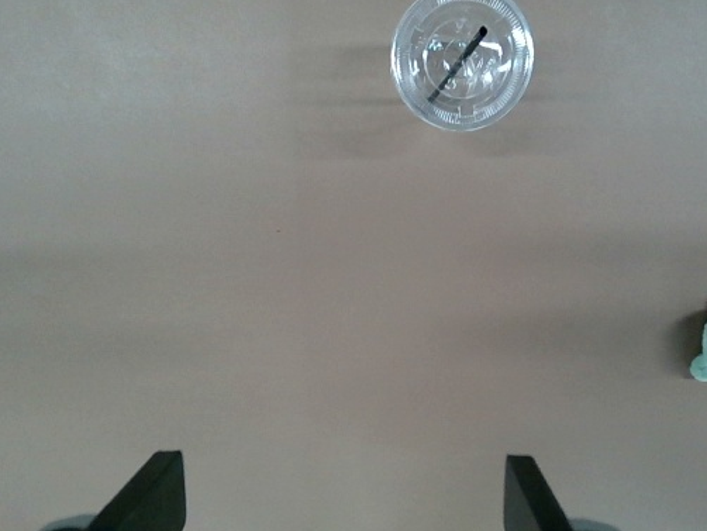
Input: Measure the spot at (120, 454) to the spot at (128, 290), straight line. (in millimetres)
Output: 198 millimetres
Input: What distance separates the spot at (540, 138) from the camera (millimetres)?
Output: 518 millimetres
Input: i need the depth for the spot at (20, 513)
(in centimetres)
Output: 66.1 centimetres
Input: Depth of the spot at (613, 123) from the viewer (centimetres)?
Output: 51.0 centimetres
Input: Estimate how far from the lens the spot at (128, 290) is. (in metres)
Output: 0.583 metres
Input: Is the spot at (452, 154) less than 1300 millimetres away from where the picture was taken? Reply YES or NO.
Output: YES
